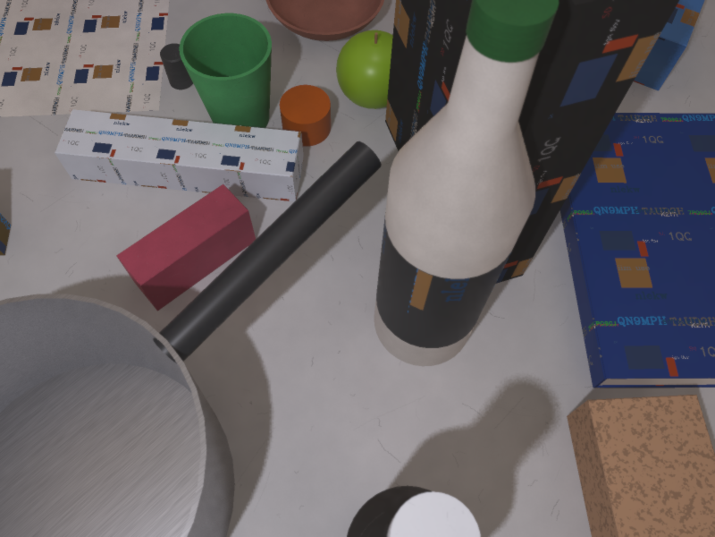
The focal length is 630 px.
### Any idea how far the block at (189, 246) is from the cylinder at (307, 113)?
distance from the block at (189, 246) to the cylinder at (307, 113) is roughly 165 millimeters

### Is the bottle at (461, 190) in excess of 200 millimeters from the lens?
yes

### How far is the bottle at (461, 190) away from point (178, 294)?
The Euclidean distance from the bottle at (461, 190) to point (178, 294) measures 285 millimeters.

